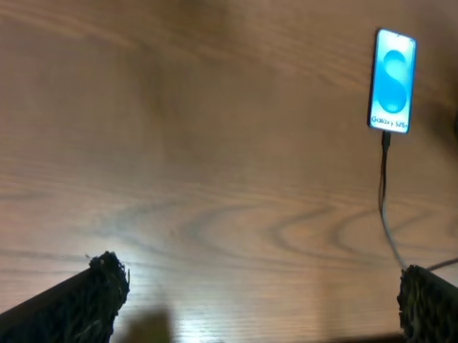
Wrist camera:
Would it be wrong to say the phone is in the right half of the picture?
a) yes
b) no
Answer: b
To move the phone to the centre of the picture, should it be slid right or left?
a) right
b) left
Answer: b
